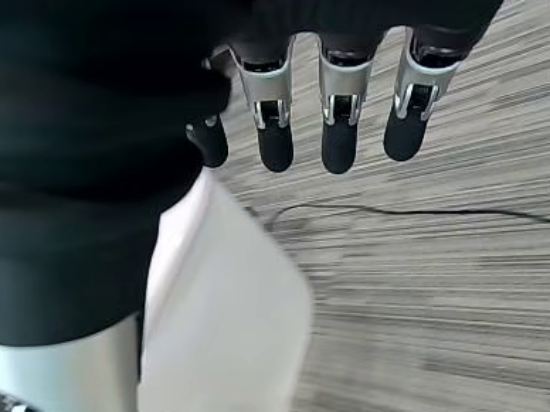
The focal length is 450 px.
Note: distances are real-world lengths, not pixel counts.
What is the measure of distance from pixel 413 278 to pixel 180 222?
43.7cm

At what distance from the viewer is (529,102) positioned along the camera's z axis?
2.815ft

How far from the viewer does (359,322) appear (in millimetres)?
857

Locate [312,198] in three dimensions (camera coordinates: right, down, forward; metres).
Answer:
(0.099, -0.017, 1.185)

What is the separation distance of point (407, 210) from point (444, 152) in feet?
0.47

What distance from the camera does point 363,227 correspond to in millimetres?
997

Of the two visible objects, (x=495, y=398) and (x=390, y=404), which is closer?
(x=495, y=398)

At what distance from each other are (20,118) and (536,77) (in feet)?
3.32

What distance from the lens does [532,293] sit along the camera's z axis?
65.9 centimetres

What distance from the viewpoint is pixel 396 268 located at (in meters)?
0.87

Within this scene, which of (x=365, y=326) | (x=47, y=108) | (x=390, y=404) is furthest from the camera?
(x=365, y=326)

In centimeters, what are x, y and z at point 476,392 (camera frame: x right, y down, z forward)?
(30.6, 28.2, 63.2)

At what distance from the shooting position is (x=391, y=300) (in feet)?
2.73

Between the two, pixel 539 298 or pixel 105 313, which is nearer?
pixel 105 313

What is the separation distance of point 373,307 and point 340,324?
0.08 meters

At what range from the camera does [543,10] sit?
3.168 ft

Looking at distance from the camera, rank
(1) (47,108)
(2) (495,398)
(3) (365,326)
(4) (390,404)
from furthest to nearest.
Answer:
(3) (365,326)
(4) (390,404)
(2) (495,398)
(1) (47,108)

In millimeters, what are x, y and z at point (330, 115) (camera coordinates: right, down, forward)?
(23, -36, 189)

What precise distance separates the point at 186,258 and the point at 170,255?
0.02 metres

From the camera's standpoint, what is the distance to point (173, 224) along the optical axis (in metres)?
0.75

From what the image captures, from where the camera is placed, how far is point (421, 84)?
14.0 centimetres

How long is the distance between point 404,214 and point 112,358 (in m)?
0.91

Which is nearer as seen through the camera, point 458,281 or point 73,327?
point 73,327
